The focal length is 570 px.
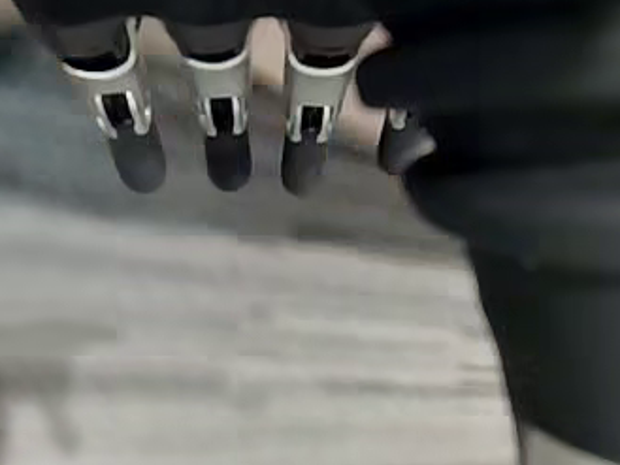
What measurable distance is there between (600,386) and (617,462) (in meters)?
0.013

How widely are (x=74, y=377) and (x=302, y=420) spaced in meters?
0.308

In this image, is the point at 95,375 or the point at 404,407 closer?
the point at 95,375

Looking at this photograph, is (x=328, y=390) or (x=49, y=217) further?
(x=328, y=390)

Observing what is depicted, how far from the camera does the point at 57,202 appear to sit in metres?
0.610

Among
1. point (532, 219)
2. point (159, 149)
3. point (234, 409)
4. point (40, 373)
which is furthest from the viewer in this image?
point (234, 409)

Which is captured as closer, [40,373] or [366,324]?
[40,373]

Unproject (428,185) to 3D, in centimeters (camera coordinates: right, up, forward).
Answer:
(1.5, 0.6, 7.5)

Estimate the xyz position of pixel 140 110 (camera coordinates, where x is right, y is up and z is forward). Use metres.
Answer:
(-0.044, 0.032, 0.142)

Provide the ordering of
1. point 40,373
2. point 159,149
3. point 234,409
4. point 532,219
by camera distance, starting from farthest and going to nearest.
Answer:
point 234,409, point 40,373, point 159,149, point 532,219

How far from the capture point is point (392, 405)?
86.1cm

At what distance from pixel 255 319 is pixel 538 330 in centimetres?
67.2

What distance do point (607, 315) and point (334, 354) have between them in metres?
0.753

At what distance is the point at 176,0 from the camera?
0.083m

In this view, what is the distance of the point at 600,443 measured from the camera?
8.1cm

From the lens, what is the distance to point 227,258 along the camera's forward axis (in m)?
0.722

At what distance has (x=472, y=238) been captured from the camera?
0.074 meters

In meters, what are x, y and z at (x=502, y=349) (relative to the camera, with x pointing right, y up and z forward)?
(0.028, -0.017, 0.088)

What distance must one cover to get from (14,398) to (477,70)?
0.625m

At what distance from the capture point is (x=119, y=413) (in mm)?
624

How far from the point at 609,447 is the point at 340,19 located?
0.073 m

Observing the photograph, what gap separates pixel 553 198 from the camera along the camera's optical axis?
2.57 inches

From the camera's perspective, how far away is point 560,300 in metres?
0.074
